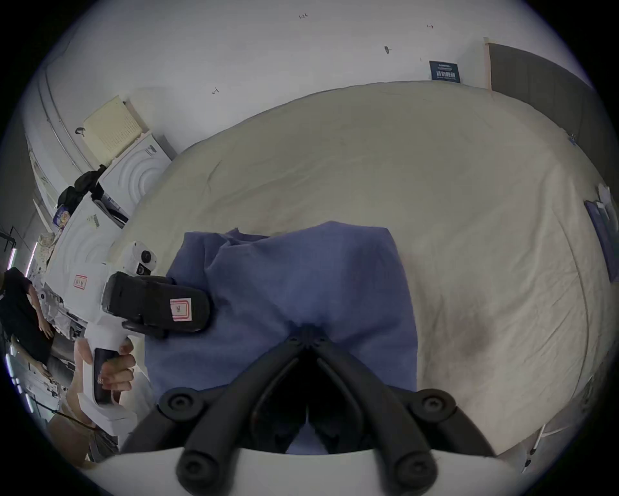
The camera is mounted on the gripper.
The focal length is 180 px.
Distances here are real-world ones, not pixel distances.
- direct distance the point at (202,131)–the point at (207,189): 1065 mm
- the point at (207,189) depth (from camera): 337 mm
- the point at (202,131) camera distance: 959 mm
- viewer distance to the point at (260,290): 135 mm
